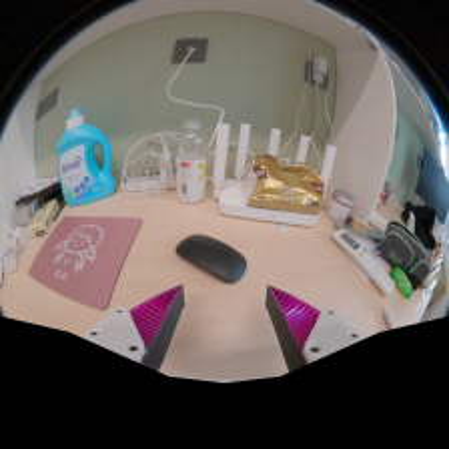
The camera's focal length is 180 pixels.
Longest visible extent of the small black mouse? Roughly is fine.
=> 4 inches
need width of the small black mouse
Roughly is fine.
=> 2 inches
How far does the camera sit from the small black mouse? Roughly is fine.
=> 10 inches
